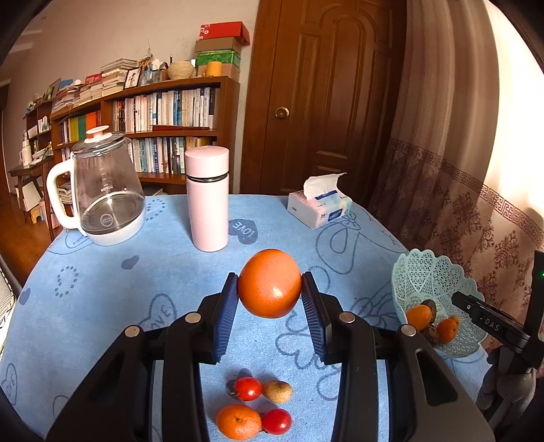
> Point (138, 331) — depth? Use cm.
6.1cm
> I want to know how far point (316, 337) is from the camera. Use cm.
7.9cm
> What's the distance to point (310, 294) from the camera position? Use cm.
9.5cm
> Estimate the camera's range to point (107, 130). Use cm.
90.1cm
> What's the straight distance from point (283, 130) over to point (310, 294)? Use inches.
43.4in
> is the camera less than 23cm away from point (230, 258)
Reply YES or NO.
NO
